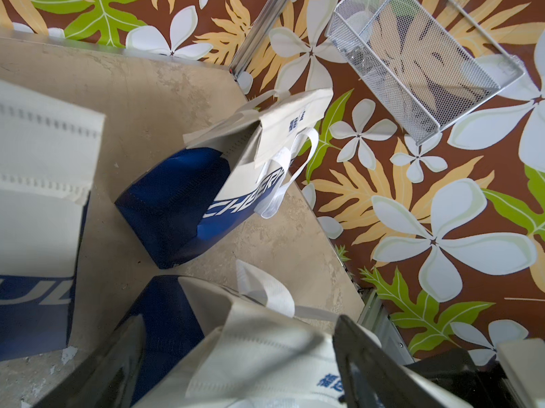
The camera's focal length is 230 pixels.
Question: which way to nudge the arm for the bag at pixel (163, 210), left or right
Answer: left

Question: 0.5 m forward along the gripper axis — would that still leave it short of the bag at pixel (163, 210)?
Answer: no

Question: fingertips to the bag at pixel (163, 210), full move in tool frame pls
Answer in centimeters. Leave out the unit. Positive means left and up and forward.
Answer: [10.4, -6.0, 20.4]

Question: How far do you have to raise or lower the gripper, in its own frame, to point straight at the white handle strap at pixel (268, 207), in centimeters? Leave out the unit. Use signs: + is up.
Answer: -7.2

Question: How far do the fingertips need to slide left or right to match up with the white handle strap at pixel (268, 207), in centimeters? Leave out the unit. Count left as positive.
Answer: -3.9

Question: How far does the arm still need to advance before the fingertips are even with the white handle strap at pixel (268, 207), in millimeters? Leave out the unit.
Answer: 232

